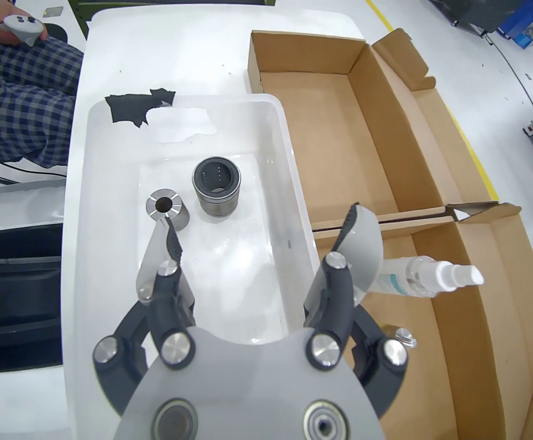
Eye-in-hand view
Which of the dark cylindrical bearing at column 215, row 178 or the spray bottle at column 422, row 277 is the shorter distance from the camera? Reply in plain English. Of the two, the dark cylindrical bearing at column 215, row 178 and the spray bottle at column 422, row 277, the one nearest the camera is the spray bottle.
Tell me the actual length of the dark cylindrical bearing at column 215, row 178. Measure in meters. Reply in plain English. Along its longest axis, the dark cylindrical bearing at column 215, row 178 measures 0.073 meters.
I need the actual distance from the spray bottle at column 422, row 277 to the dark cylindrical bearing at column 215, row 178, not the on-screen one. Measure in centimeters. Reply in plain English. distance from the spray bottle at column 422, row 277 to the dark cylindrical bearing at column 215, row 178 is roughly 23.2 centimeters
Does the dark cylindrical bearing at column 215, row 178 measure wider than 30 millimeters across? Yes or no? yes
